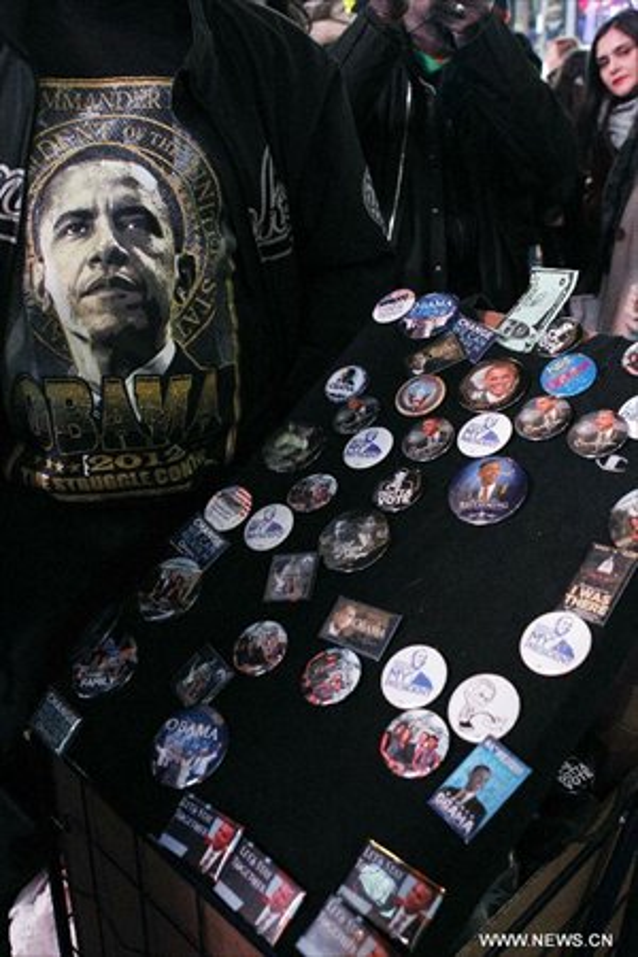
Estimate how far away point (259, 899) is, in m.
0.648
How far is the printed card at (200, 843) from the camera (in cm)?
69.0
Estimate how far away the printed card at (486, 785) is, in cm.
61.8
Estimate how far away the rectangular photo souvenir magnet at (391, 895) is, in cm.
61.2
